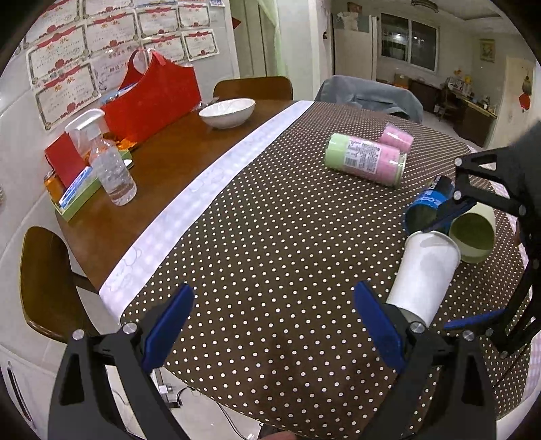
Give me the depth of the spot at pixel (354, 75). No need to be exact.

It's 268cm away.

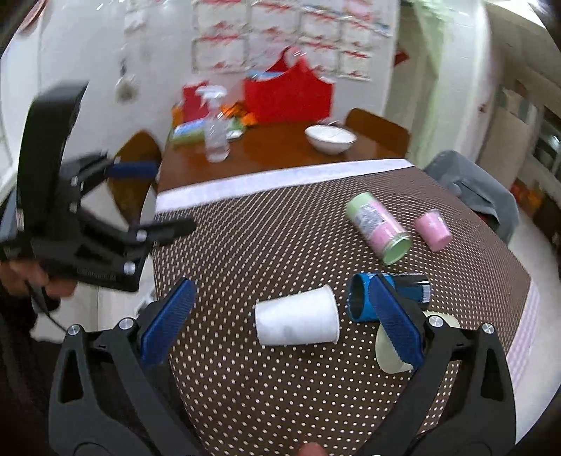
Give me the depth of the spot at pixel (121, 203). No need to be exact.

It's 43cm away.

